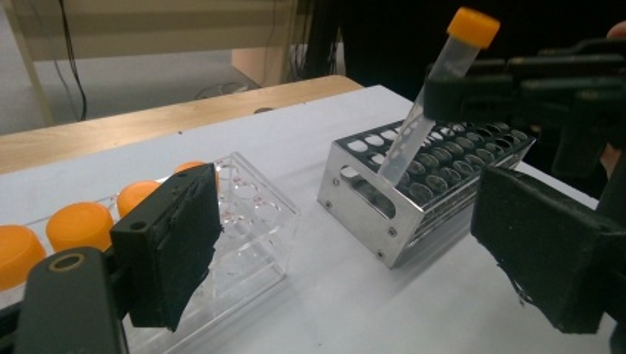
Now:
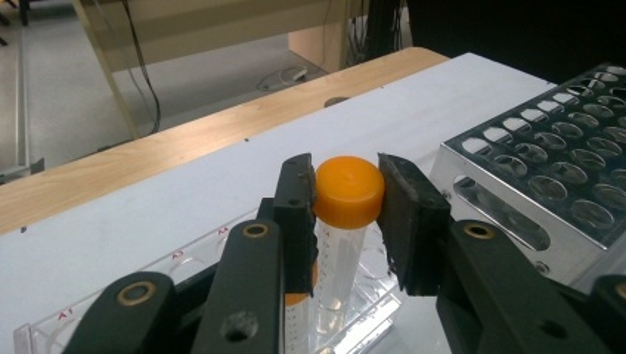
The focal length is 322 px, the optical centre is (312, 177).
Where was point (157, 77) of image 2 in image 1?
[86, 74]
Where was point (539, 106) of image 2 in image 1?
[410, 126]
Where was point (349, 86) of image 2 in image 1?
[277, 99]
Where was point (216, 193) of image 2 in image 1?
[147, 173]
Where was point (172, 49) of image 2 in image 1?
[107, 47]
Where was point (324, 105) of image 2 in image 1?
[254, 112]
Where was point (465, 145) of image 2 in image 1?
[351, 145]
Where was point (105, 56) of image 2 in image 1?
[27, 43]
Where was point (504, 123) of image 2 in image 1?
[381, 133]
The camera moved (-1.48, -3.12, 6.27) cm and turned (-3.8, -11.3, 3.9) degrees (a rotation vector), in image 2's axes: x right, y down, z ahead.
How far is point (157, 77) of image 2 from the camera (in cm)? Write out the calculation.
Match in image 1: (86, 74)
Lens distortion: small
With the camera's turn undone = (86, 74) rotated by (3.8, 11.3, -3.9) degrees = (160, 75)
Parallax in x = 160 - 157 = 3 px, too small to triangulate
Depth ≈ 197.6 cm
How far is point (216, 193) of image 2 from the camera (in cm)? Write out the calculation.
Match in image 1: (147, 173)
Lens distortion: small
With the camera's turn undone = (147, 173) rotated by (3.8, 11.3, -3.9) degrees = (220, 161)
Parallax in y = 161 - 193 = -32 px
Pixels from centre = 161 - 177 = -16 px
Depth = (focal length · move down - pixels from centre · move ahead) / parallax = (322 · (-3.12) - (-16) · 6.27) / (-32) = (-1004.64 - (-100.32)) / (-32) = -904.32 / (-32) = 28.3 cm
